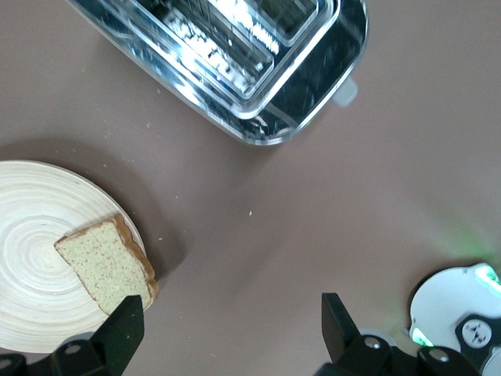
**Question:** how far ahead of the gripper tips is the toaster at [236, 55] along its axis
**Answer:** about 16.2 cm

